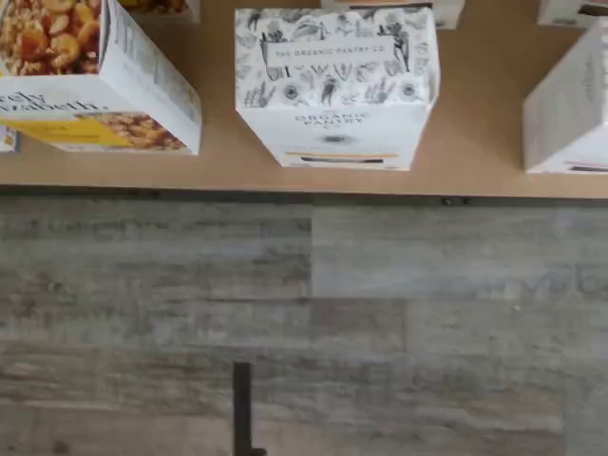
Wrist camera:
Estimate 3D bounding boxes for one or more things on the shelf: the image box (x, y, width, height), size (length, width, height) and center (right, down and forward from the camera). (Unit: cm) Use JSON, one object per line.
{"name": "white patterned box", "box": [236, 9, 204, 161], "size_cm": [12.2, 6.4, 19.2], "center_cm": [2.8, -9.0, 43.6]}

